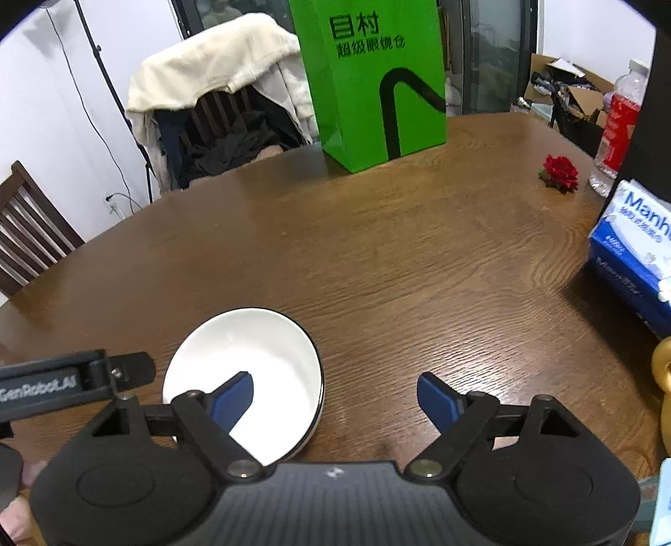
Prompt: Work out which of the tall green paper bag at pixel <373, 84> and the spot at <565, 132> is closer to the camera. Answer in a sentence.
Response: Checking the tall green paper bag at pixel <373, 84> against the spot at <565, 132>, the one with less depth is the tall green paper bag at pixel <373, 84>.

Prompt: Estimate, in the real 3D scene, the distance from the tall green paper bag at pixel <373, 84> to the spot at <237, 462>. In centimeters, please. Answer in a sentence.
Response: A string stretched from the tall green paper bag at pixel <373, 84> to the spot at <237, 462> would measure 39 cm.

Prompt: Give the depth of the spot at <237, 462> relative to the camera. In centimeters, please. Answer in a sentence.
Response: The spot at <237, 462> appears at a camera distance of 6 cm.

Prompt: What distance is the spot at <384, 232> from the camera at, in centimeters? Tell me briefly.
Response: The spot at <384, 232> is at a depth of 31 cm.

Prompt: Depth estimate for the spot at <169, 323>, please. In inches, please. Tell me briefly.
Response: The spot at <169, 323> is at a depth of 11 in.

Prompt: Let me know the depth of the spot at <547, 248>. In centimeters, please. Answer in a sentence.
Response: From the viewpoint of this photo, the spot at <547, 248> is 27 cm away.

